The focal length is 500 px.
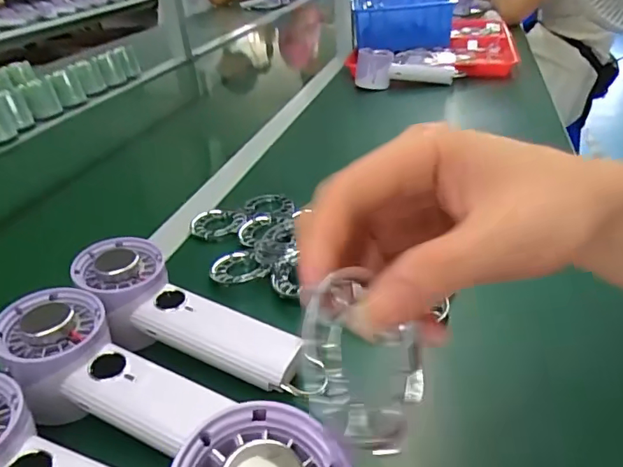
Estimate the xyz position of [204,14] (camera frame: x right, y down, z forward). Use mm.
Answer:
(-456, -937, 2157)

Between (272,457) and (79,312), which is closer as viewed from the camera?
(272,457)

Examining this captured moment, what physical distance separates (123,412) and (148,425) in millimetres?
17

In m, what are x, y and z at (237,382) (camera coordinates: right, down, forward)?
(-0.047, 0.095, 0.323)

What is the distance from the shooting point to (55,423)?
0.31m

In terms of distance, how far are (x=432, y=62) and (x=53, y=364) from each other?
874mm

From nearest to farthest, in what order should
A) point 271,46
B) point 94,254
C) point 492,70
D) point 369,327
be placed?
point 369,327 < point 94,254 < point 492,70 < point 271,46

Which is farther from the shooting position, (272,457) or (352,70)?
(352,70)

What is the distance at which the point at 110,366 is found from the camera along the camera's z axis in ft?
0.98

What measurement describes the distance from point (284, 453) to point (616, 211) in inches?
6.45

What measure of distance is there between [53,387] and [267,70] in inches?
104.66

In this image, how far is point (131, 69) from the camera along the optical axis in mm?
1134

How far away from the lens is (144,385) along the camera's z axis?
292 millimetres

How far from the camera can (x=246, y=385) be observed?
321 millimetres

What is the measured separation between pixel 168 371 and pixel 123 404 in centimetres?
3.1

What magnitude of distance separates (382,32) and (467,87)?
0.809ft

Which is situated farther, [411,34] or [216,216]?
[411,34]

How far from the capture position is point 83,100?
989 millimetres

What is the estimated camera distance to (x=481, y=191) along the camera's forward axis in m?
0.18

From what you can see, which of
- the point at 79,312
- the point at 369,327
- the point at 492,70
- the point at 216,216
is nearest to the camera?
the point at 369,327

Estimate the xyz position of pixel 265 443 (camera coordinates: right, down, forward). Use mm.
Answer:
(-16, 73, 175)

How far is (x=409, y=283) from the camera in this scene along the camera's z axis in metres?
0.16

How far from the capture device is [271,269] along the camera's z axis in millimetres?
423
